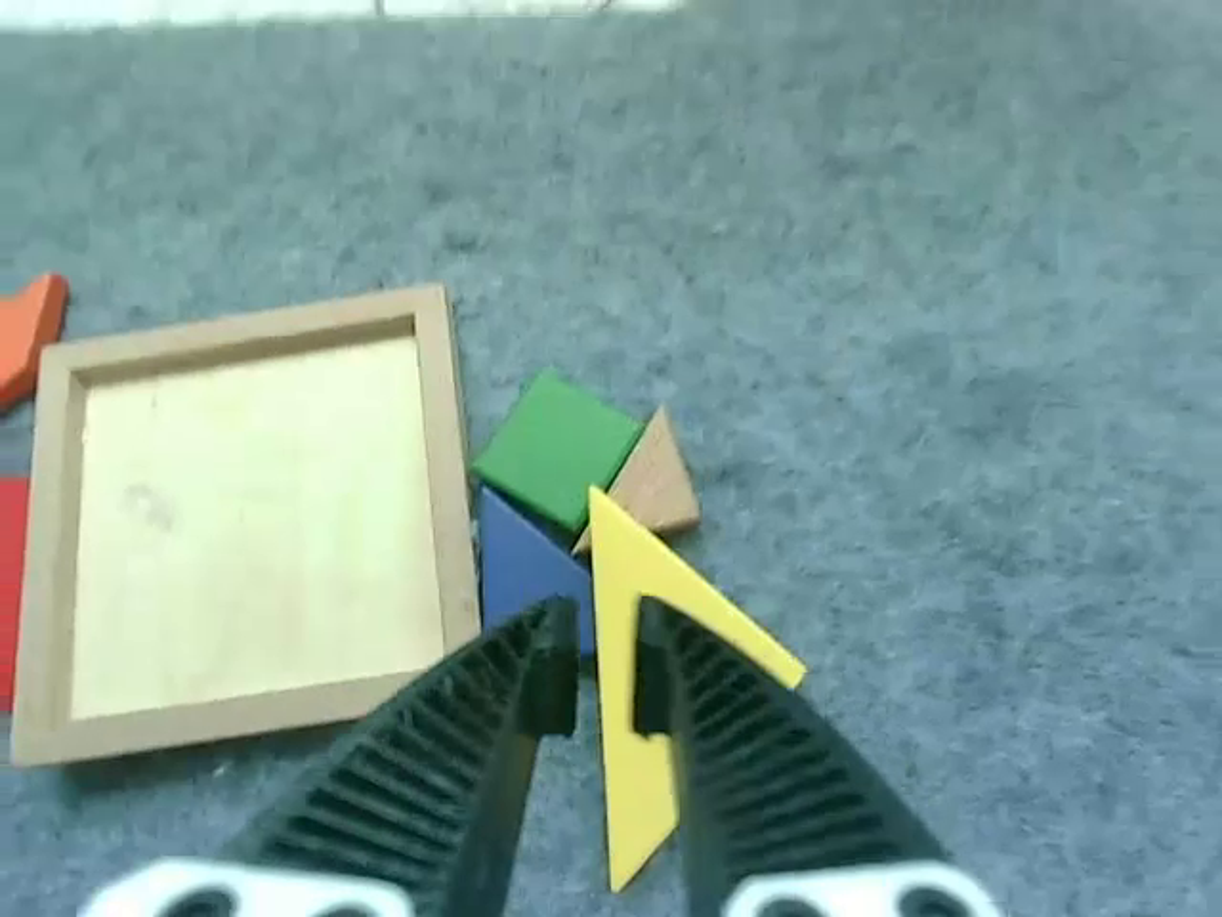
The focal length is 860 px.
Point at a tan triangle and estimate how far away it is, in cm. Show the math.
Pixel: (661, 491)
Edges: (609, 489), (683, 464)
Size in the image = √((683 − 609)² + (489 − 464)²) = 78 px
Physical size ≈ 2.0 cm
Depth = focal length × physical size / size in the image = 860 × 2.0 / 78 = 22.1 cm
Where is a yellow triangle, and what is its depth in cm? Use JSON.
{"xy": [629, 568], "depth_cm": 20.6}
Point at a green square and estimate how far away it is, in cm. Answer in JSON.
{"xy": [558, 449], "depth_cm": 22.3}
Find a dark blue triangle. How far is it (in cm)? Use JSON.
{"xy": [518, 556], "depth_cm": 21.9}
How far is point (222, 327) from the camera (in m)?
0.248
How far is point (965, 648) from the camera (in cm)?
20.2
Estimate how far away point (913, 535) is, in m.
0.211
